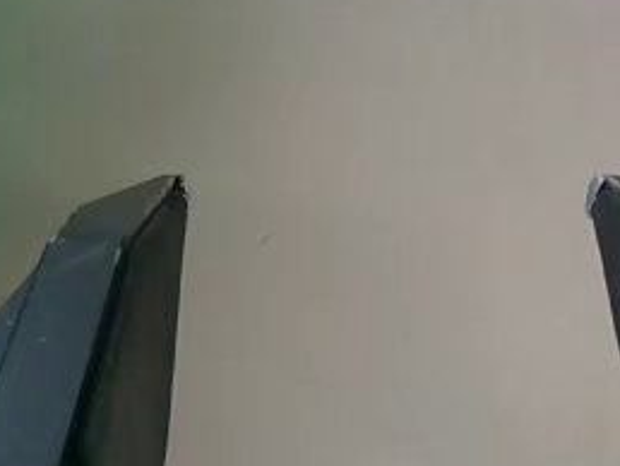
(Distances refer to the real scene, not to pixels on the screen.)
distance from pixel 66,347 to pixel 606,251 is roughly 5.7 centimeters
Pixel 66,347 has a depth from the camera of 6.8 centimeters.
Pixel 606,251 has a depth from the camera of 9.8 centimeters.
Pixel 102,253 lies at roughly 7.6 centimeters from the camera.
From the viewpoint of this photo, pixel 440,34 is 17.4 centimeters away.
